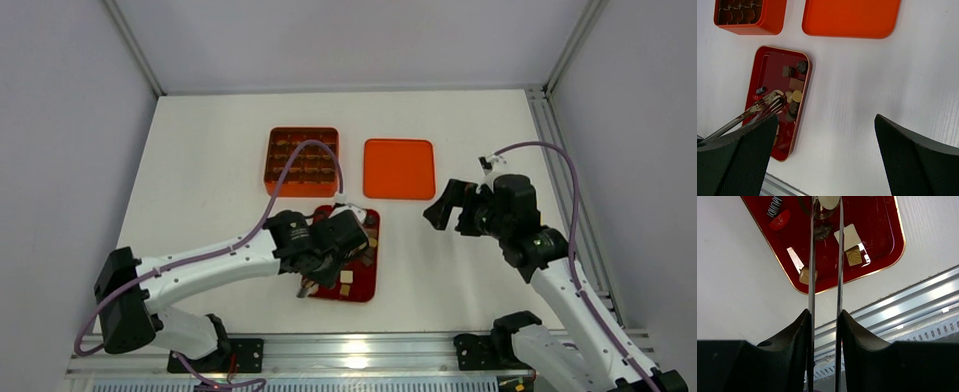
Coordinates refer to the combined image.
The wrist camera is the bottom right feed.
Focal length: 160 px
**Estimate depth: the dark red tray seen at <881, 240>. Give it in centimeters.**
22.3

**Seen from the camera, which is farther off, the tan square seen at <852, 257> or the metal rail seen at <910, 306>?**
metal rail

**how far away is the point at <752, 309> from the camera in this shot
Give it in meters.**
0.292

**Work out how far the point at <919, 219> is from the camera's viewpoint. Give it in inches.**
8.3

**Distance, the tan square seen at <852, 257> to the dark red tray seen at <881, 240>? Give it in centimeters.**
4.7

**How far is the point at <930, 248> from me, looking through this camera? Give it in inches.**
8.9

